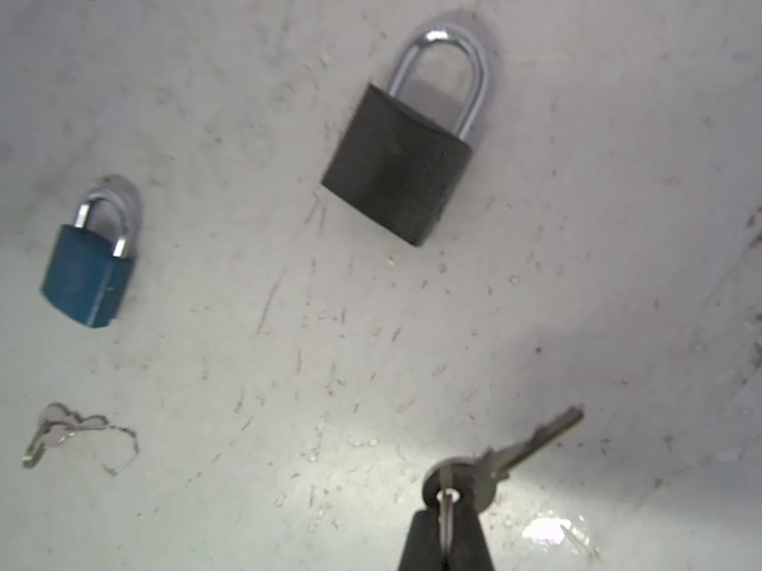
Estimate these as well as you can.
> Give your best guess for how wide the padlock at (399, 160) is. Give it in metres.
0.031
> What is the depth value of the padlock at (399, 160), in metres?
0.109
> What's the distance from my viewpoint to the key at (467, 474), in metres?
0.114
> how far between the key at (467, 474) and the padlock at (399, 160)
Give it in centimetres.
8.0
